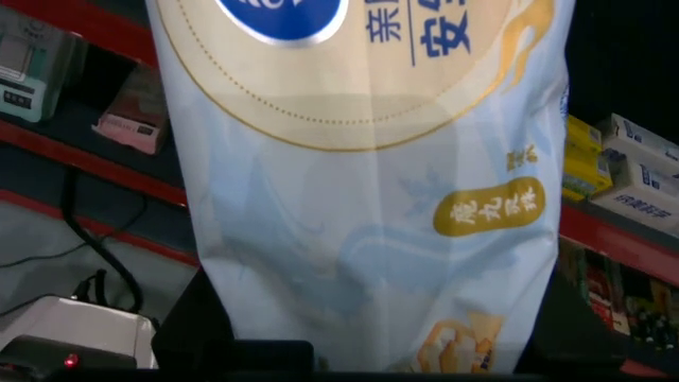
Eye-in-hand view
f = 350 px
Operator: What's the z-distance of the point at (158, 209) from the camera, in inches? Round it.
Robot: Approximately 41 in.
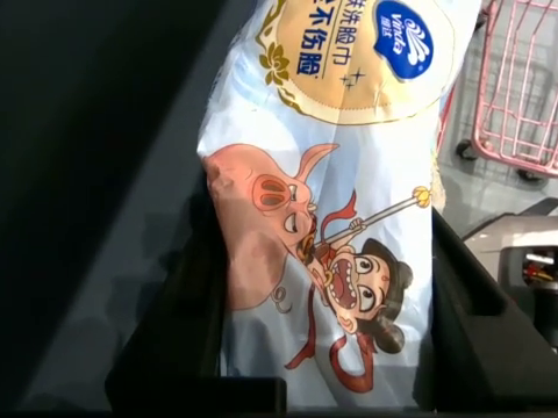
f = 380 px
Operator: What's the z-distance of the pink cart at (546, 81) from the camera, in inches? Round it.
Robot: Approximately 45 in.
